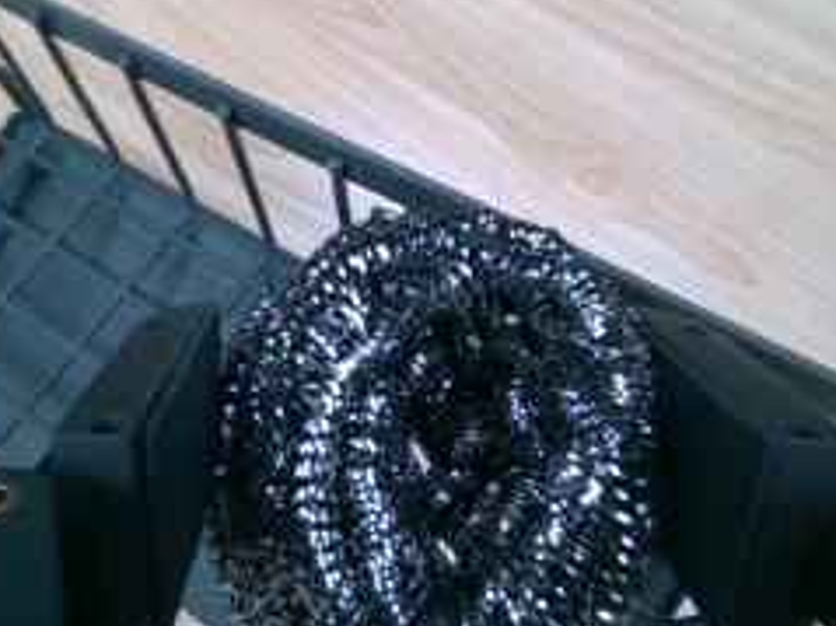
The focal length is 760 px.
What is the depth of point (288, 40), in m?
0.29
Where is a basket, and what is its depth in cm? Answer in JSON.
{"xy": [82, 190], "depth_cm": 22.3}
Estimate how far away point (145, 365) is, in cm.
8.5
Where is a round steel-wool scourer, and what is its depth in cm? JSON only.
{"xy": [431, 519], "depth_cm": 8.1}
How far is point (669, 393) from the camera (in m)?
0.09
